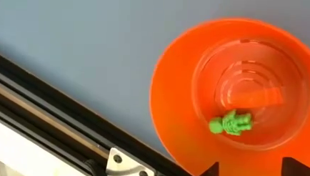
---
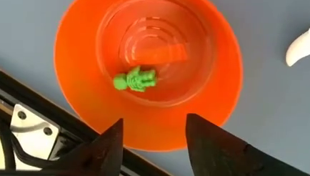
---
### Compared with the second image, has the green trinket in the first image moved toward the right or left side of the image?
Right

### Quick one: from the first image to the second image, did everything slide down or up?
Up

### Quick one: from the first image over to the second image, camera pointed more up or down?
Down

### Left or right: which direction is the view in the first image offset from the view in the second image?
Left

